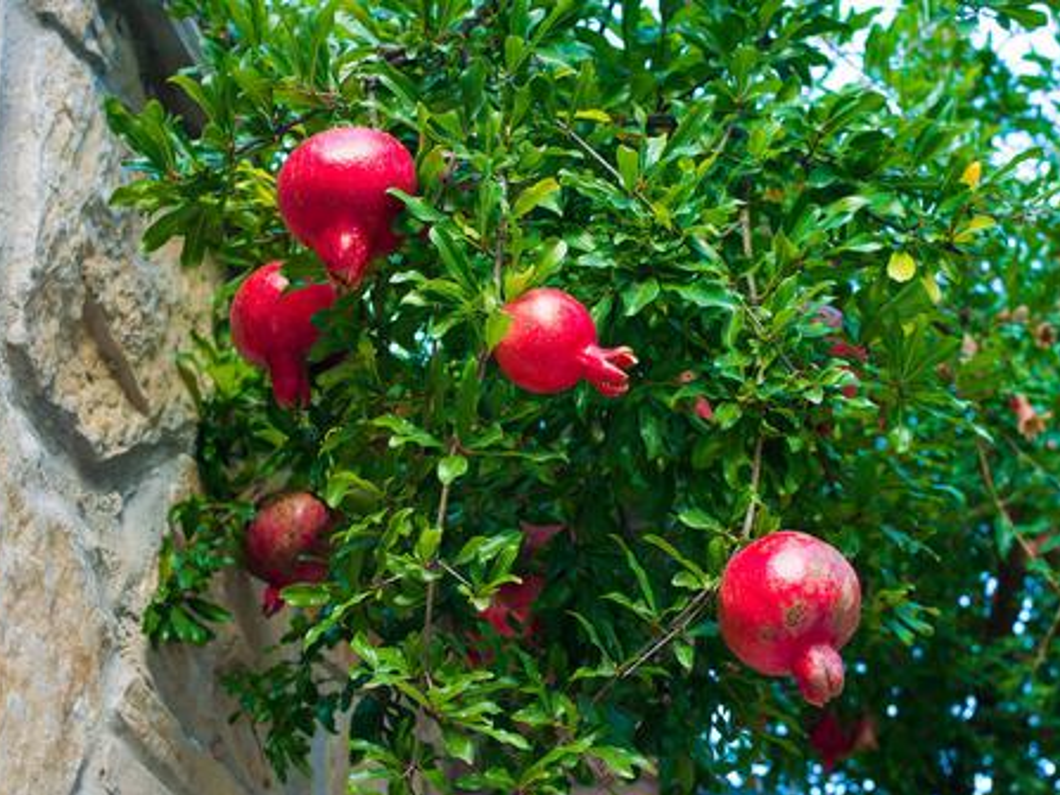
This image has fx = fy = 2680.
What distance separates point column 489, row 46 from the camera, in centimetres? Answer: Roughly 195 centimetres.
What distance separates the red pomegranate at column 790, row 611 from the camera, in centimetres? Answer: Roughly 172 centimetres.
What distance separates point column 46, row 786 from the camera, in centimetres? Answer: Roughly 177 centimetres.
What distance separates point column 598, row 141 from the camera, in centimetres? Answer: Roughly 191 centimetres.
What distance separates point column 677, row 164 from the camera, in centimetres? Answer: Roughly 190 centimetres.
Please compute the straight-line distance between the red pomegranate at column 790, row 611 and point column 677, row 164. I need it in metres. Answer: Roughly 0.36 metres.
